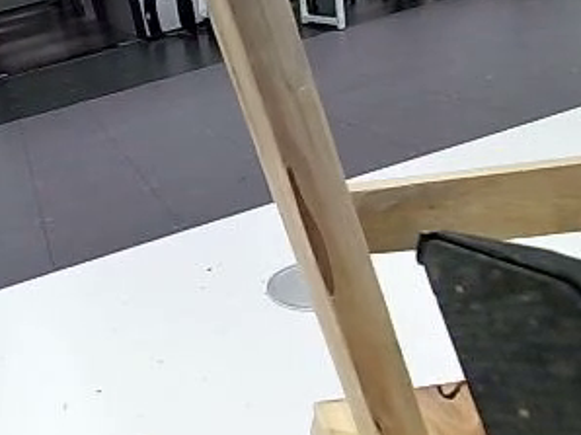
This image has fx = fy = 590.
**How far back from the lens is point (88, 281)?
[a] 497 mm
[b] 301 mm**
[a]

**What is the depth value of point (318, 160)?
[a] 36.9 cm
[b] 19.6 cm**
[b]

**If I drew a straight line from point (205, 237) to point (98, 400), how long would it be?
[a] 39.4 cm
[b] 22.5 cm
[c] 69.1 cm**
[b]

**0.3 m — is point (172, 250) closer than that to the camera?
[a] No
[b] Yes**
[a]

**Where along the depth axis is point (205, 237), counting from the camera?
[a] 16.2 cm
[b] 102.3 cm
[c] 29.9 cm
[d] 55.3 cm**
[d]

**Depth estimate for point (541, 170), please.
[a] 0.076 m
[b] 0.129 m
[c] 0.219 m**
[c]

